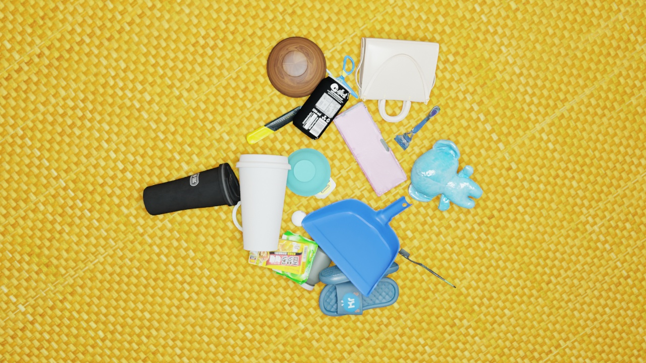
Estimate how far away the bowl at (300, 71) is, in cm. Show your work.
Edges: (296, 36), (296, 97)
True size parallel to the image plane ≈ 14.6 cm
Apparent size = 97 − 36 = 61 px
Focal length ≈ 460 px
Depth = focal length × true size ÷ apparent size = 460 × 14.6 ÷ 61 = 110.1 cm
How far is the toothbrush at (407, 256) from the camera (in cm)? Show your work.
Edges: (400, 249), (455, 288)
True size parallel to the image plane ≈ 17.9 cm
Apparent size = √((455 − 400)² + (288 − 249)²) = 67 px
Depth = focal length × true size ÷ apparent size = 460 × 17.9 ÷ 67 = 122.9 cm
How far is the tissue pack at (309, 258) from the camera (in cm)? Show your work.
Edges: (302, 236), (288, 278)
True size parallel to the image plane ≈ 11.3 cm
Apparent size = √((302 − 288)² + (278 − 236)²) = 44 px
Depth = focal length × true size ÷ apparent size = 460 × 11.3 ÷ 44 = 118.1 cm
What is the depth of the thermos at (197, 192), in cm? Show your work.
Edges: (145, 209), (238, 181)
True size parallel to the image plane ≈ 23.5 cm
Apparent size = √((238 − 145)² + (209 − 181)²) = 97 px
Depth = focal length × true size ÷ apparent size = 460 × 23.5 ÷ 97 = 111.4 cm
